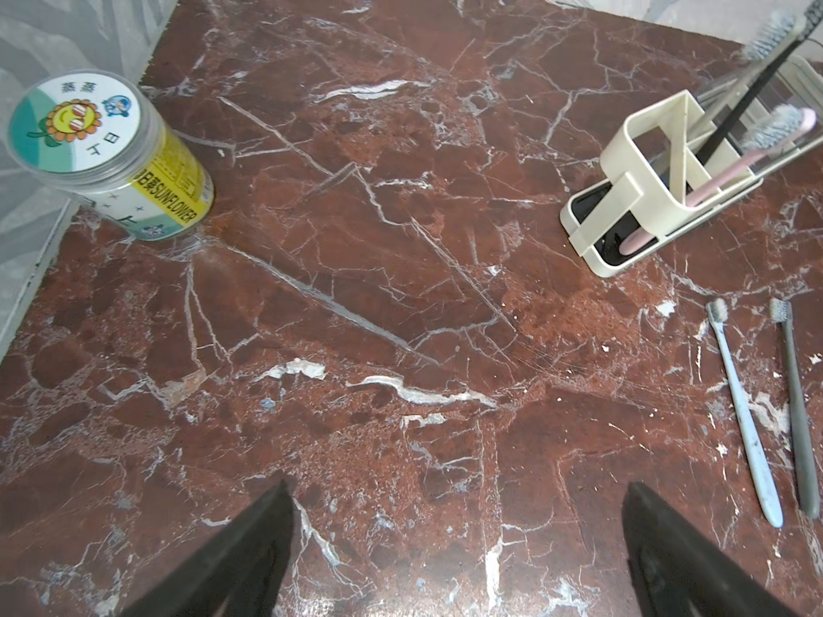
How far back from the lens is the pink toothbrush at pixel (789,121)? In centimeters, please. Answer: 15.5 cm
Alignment to the pink toothbrush at pixel (789,121), two components please: lateral and vertical. In centimeters, please. Answer: 15.0 cm right / 8.8 cm up
